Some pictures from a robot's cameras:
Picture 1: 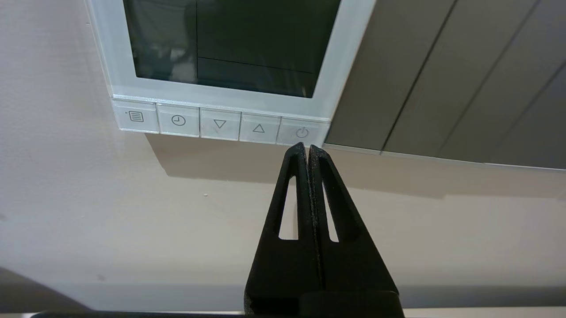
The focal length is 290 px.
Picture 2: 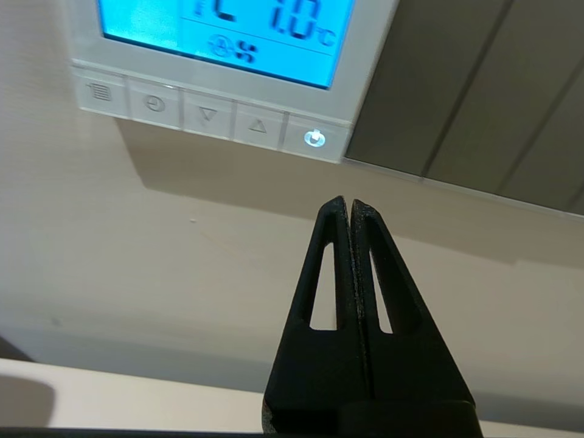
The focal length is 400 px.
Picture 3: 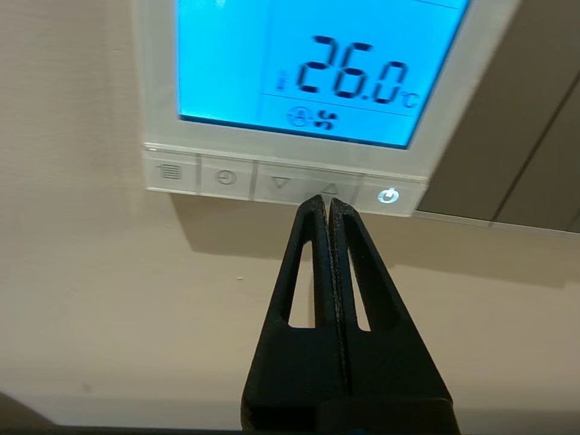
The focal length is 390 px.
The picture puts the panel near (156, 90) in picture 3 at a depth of 10 cm.
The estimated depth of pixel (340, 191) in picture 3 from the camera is 12 cm.
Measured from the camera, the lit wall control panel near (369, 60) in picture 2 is 11 cm away.
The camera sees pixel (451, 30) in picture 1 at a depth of 10 cm.
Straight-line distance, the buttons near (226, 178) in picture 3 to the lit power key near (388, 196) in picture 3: 5 cm.
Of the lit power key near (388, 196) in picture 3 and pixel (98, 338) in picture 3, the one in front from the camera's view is the lit power key near (388, 196) in picture 3.
